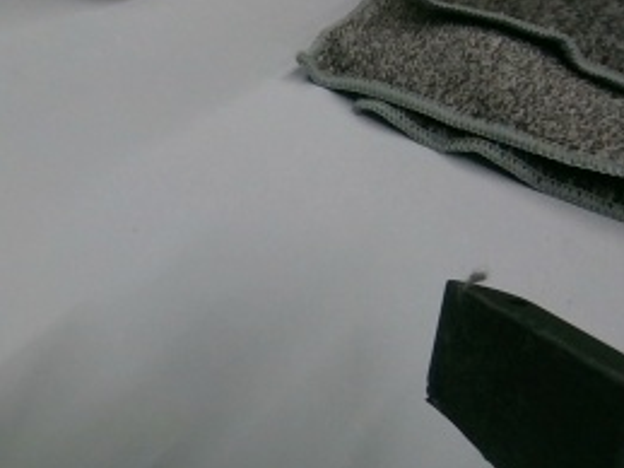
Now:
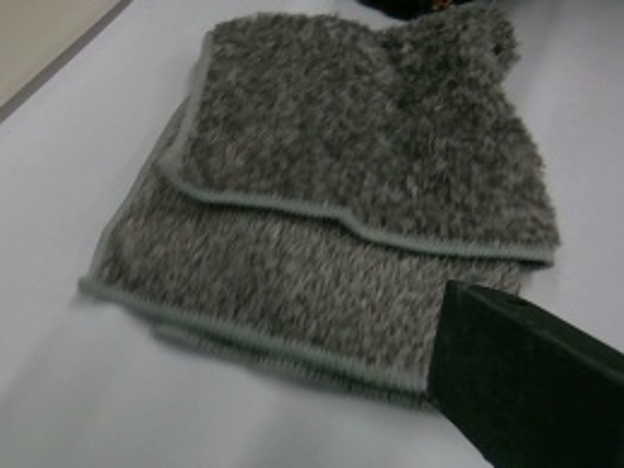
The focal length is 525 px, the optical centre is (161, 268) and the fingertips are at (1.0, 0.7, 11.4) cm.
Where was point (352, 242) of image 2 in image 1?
[569, 70]
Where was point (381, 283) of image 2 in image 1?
[592, 106]
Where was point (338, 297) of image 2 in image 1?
[547, 101]
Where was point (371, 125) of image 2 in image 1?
out of view
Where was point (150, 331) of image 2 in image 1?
[354, 106]
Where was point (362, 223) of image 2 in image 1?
[583, 54]
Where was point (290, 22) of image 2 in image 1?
out of view
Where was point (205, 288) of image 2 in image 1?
[418, 73]
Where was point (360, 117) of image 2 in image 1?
out of view
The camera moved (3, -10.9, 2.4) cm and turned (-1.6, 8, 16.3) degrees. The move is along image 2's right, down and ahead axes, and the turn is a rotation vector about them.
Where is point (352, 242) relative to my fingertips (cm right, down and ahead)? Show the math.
In image 1: (569, 70)
Lens distortion: small
Without the rotation = (569, 70) rotated by (1.6, -8, -16.3) degrees = (401, -19)
Shift in y = -19 − 242 = -261 px
Pixels from centre = -19 − 268 = -287 px
Depth = (focal length × move down − pixels from centre × move ahead) ÷ shift = (525 × (-10.9) − (-287) × 2.4) ÷ (-261) = (-5722.5 − (-688.8)) ÷ (-261) = -5033.7 ÷ (-261) = 19.3 cm
Right of the camera = (x − centre x) × depth ÷ focal length = (352 − 161) × 19.3 ÷ 525 = 7.0 cm
Down from the camera = (y − centre y) × depth ÷ focal length = (242 − 268) × 19.3 ÷ 525 = -1.0 cm
Offset = (right, down, depth) − fingertips = (7.0, -1.0, 19.3) − (1.0, 0.7, 11.4) = (6.0, -1.7, 7.9) cm
Between the fingers? no
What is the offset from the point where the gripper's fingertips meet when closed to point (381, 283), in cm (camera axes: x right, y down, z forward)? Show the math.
In image 1: (592, 106)
Lens distortion: small
Without the rotation = (592, 106) rotated by (1.6, -8, -16.3) degrees = (429, 9)
Shift in y = 9 − 283 = -274 px
Pixels from centre = 9 − 268 = -259 px
Depth = (focal length × move down − pixels from centre × move ahead) ÷ shift = (525 × (-10.9) − (-259) × 2.4) ÷ (-274) = (-5722.5 − (-621.6)) ÷ (-274) = -5100.9 ÷ (-274) = 18.6 cm
Right of the camera = (x − centre x) × depth ÷ focal length = (381 − 161) × 18.6 ÷ 525 = 7.8 cm
Down from the camera = (y − centre y) × depth ÷ focal length = (283 − 268) × 18.6 ÷ 525 = 0.5 cm
Offset = (right, down, depth) − fingertips = (7.8, 0.5, 18.6) − (1.0, 0.7, 11.4) = (6.8, -0.2, 7.2) cm
Between the fingers? no
